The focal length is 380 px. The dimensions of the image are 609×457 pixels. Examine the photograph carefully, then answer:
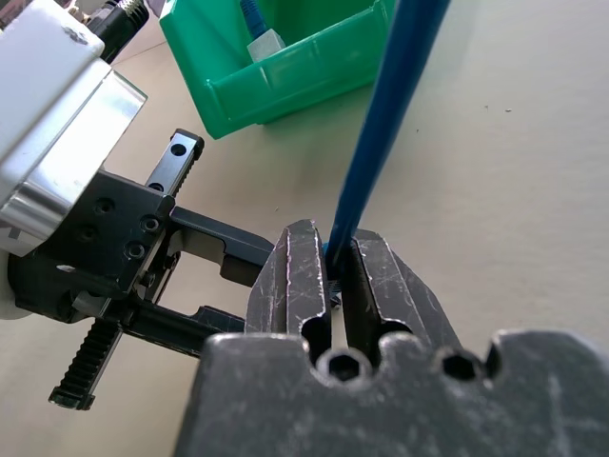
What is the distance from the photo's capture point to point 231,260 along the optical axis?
136 millimetres

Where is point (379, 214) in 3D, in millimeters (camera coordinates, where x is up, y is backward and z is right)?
(6, -161, 34)

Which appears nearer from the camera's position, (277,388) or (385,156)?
(277,388)

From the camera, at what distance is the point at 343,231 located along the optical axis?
0.08 m

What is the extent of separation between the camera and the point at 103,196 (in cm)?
11.8

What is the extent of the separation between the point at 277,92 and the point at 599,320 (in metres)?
0.17

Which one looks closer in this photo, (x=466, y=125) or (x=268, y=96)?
(x=466, y=125)

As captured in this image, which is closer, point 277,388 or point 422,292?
point 277,388

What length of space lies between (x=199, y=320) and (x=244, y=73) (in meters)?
0.13

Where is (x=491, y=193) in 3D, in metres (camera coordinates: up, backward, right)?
(0.013, -0.140, 0.072)

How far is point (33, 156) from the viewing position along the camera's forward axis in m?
0.08

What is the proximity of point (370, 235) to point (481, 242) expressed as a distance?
0.225 ft

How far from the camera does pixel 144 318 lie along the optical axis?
0.12 m

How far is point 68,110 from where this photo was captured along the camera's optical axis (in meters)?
0.08

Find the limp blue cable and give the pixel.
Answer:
[382, 143]

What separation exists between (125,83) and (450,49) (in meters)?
0.15

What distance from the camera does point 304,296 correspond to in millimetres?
67

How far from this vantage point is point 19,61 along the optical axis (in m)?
0.08
